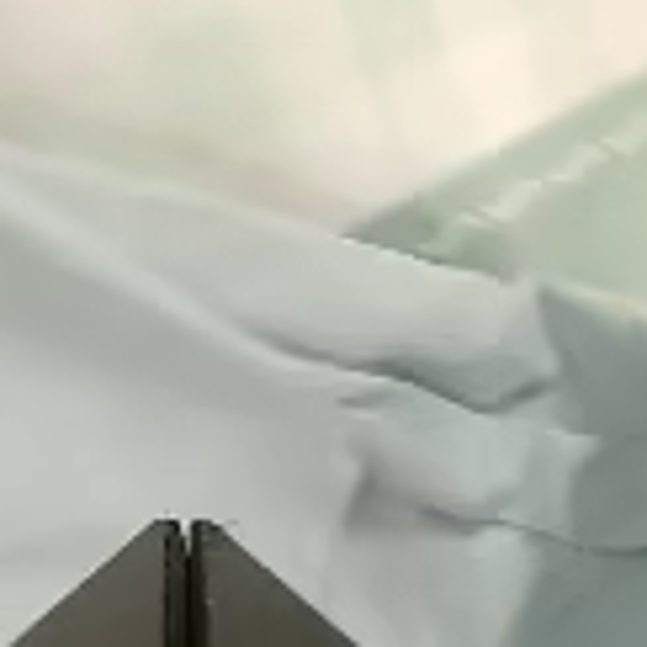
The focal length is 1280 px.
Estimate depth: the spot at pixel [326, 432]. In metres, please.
0.426m

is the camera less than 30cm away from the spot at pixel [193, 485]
no

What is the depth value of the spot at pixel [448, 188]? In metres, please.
0.460m

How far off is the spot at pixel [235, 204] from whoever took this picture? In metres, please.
0.403m

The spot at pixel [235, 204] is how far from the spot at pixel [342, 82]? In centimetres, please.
5.9cm

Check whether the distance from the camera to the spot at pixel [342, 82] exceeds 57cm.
no

